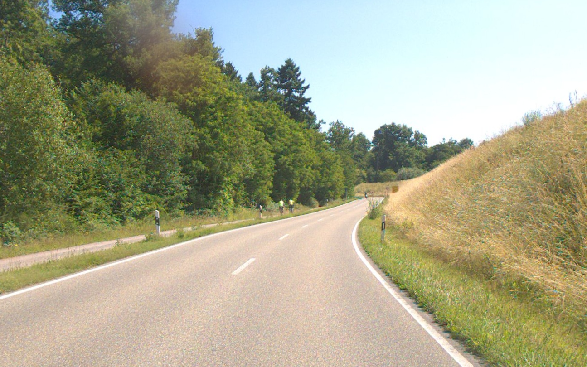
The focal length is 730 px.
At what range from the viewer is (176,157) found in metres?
51.2

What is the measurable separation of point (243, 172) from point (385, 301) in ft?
194

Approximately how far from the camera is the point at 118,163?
45212 millimetres

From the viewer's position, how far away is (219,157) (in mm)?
56084

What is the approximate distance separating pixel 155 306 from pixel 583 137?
48.4ft

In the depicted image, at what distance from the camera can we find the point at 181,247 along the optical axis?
884 inches

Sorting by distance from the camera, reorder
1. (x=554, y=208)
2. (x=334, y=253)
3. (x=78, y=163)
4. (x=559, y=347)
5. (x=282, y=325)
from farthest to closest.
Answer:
(x=78, y=163) → (x=334, y=253) → (x=554, y=208) → (x=282, y=325) → (x=559, y=347)

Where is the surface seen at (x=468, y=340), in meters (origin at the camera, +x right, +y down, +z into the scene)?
(1.94, 1.66, 8.10)

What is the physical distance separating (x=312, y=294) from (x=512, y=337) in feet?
15.6

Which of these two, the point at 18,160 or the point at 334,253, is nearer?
the point at 334,253

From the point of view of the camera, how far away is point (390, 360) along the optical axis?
7050mm

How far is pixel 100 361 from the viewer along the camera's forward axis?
673 cm

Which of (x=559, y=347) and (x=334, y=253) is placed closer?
(x=559, y=347)

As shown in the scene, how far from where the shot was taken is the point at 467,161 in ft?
119

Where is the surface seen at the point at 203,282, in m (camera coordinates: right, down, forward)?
(-1.62, 1.71, 13.14)

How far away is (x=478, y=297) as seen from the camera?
1064 centimetres

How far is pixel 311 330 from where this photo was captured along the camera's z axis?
8606 millimetres

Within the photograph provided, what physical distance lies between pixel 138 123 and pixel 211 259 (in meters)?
31.8

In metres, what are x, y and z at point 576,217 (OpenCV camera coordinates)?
(5.44, 0.63, 14.07)

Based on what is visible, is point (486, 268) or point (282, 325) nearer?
point (282, 325)

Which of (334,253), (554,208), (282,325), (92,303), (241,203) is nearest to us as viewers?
(282,325)

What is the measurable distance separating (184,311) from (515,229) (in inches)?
365

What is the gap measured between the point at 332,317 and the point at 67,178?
2734cm
